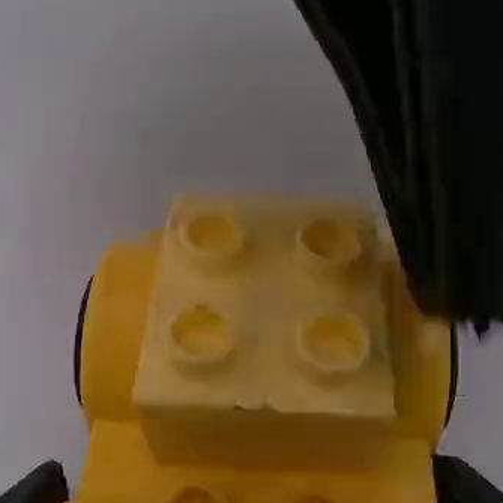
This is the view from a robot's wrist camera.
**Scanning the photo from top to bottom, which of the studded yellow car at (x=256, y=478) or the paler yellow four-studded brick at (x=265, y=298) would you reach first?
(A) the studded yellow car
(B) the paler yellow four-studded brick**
(B)

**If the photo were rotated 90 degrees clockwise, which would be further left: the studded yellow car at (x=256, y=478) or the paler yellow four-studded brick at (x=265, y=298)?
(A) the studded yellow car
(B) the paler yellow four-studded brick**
(A)

